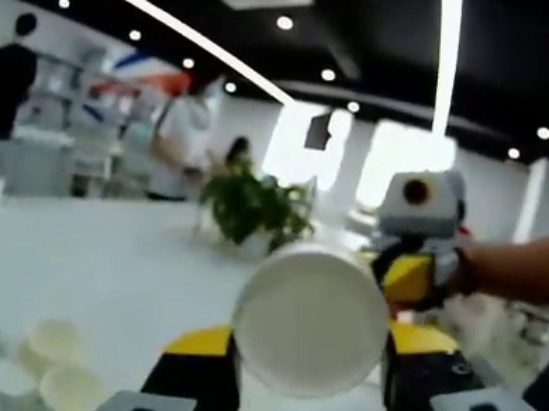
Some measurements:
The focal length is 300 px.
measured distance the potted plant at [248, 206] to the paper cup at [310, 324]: 790 mm
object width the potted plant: 236 mm
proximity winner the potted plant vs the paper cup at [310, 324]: the paper cup
